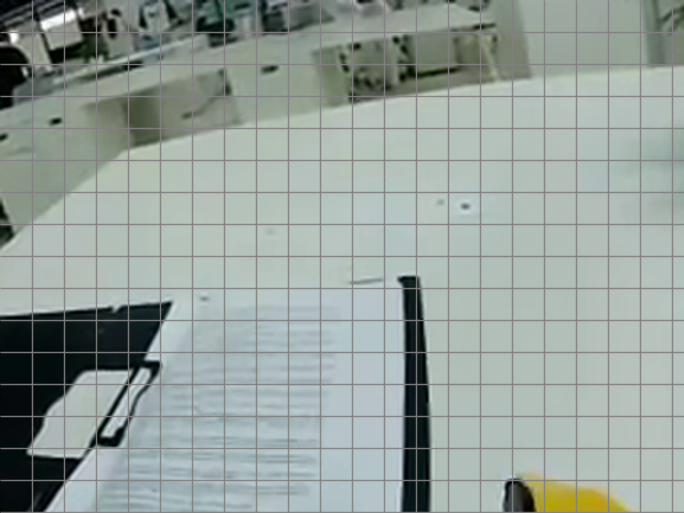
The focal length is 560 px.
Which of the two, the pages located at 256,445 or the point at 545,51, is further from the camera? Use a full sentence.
Of the pages located at 256,445 and the point at 545,51, the more distant from the viewpoint is the point at 545,51.

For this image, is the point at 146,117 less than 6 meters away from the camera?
yes

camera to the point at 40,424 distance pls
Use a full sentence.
The estimated depth of the point at 40,424 from the camera is 0.38 meters.

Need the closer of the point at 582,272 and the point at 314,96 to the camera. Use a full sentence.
Looking at the point at 582,272 and the point at 314,96, what sits nearer the lens is the point at 582,272.

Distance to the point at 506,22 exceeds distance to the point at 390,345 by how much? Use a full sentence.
The point at 506,22 is more remote from the camera than the point at 390,345 by 2.35 meters.

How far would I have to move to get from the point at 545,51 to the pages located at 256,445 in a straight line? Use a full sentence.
From the point at 545,51 to the pages located at 256,445 it is 2.76 meters.

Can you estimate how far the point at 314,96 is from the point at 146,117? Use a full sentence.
The straight-line distance between the point at 146,117 and the point at 314,96 is 1.32 meters.

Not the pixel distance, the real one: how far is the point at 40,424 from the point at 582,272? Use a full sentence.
The straight-line distance between the point at 40,424 and the point at 582,272 is 0.47 meters.

